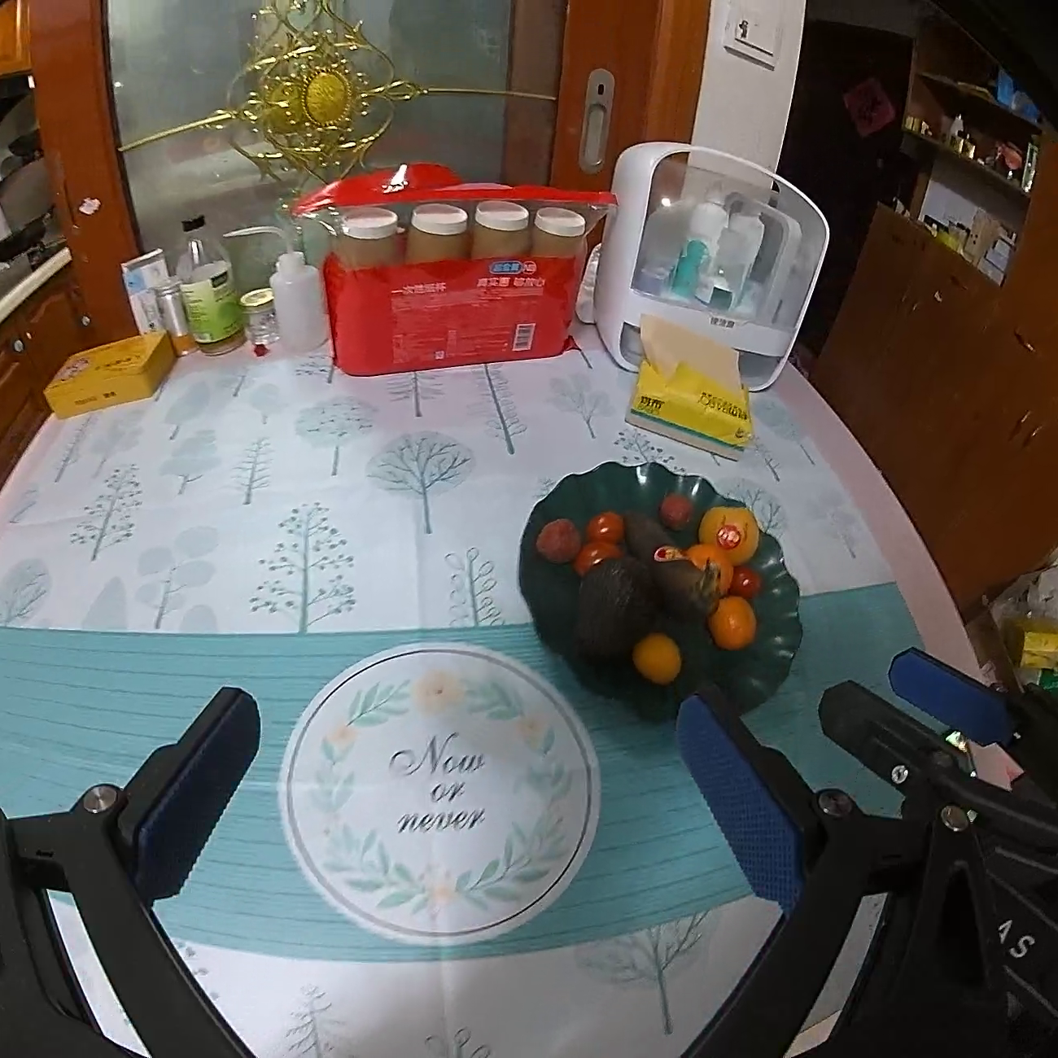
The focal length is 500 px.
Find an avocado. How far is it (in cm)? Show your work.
Pixel: (617, 592)
Edge pixels: (613, 659), (622, 558)
Apparent size = √((622 − 613)² + (659 − 558)²) = 101 px
Actual size ≈ 6.6 cm
Depth = focal length × actual size / apparent size = 500 × 6.6 / 101 = 32.7 cm
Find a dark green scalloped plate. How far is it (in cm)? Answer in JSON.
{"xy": [748, 674], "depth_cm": 31.4}
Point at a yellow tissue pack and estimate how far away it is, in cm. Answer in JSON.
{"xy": [689, 395], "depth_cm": 45.1}
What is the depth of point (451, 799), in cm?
27.9
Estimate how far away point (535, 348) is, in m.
0.554
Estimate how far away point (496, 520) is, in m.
0.413
